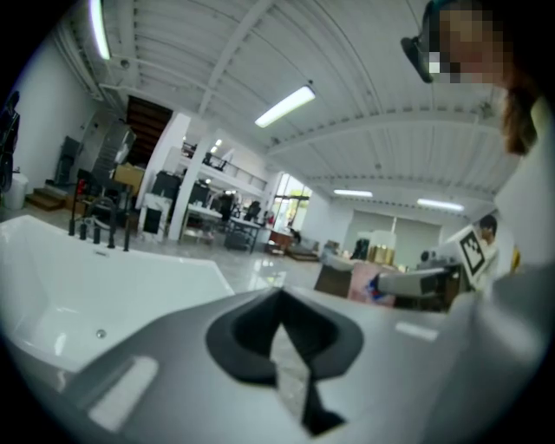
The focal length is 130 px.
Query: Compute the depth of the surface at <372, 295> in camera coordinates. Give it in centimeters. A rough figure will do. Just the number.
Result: 12
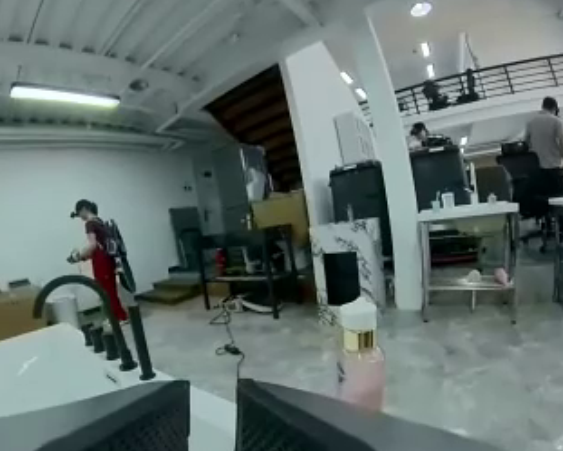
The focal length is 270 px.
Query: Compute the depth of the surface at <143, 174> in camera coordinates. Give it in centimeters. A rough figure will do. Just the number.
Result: 418
